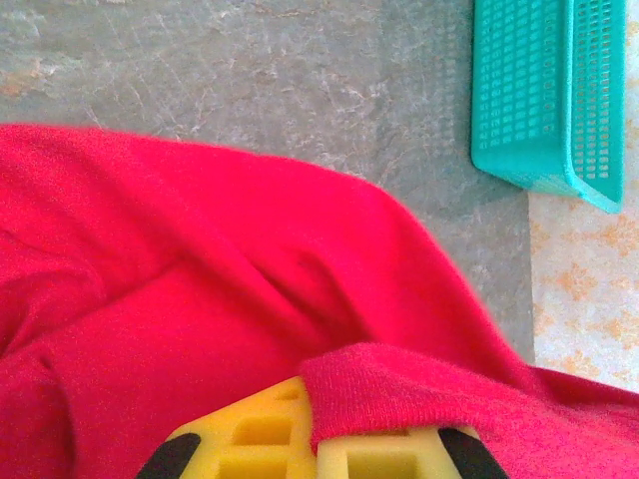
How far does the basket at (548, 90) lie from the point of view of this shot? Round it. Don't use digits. Fourteen inches
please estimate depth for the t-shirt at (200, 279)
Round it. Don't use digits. Seven inches
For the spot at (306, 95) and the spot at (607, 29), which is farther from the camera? The spot at (607, 29)
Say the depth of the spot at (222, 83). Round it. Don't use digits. Nine inches
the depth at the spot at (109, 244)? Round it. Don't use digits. Seven inches
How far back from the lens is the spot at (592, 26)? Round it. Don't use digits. Twenty-one inches
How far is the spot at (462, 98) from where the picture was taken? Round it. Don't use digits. Seventeen inches
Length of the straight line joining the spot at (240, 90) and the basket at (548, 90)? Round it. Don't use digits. Eleven inches
